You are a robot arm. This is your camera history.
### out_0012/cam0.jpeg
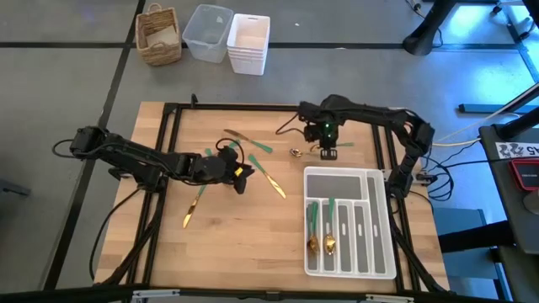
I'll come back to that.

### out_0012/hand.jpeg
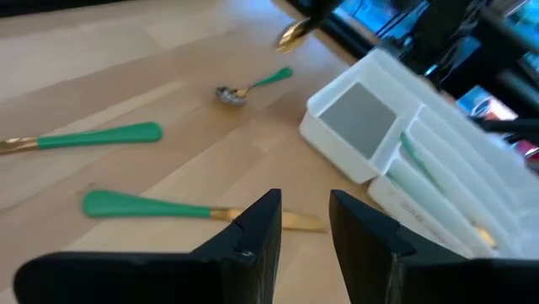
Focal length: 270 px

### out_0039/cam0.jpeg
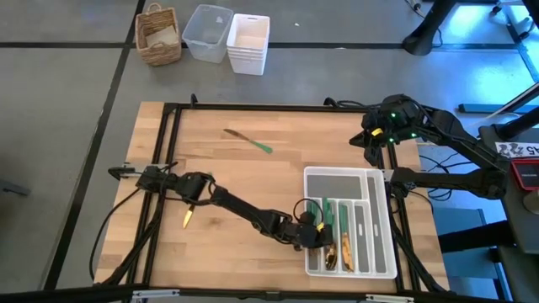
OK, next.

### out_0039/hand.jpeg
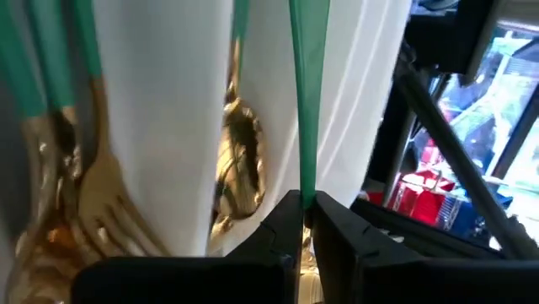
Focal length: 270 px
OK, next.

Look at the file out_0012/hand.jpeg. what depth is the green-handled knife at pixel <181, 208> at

Roughly 9.5 in from the viewpoint.

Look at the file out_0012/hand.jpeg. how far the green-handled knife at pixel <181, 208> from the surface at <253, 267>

approx 7.9 in

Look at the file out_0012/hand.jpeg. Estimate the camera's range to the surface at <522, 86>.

29.3 in, roughly.

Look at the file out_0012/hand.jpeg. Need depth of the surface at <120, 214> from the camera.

Around 8.6 in.

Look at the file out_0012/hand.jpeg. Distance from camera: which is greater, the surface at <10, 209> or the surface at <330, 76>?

The surface at <330, 76> is further.

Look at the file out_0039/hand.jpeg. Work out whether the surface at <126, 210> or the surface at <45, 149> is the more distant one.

The surface at <126, 210> lies farther out.

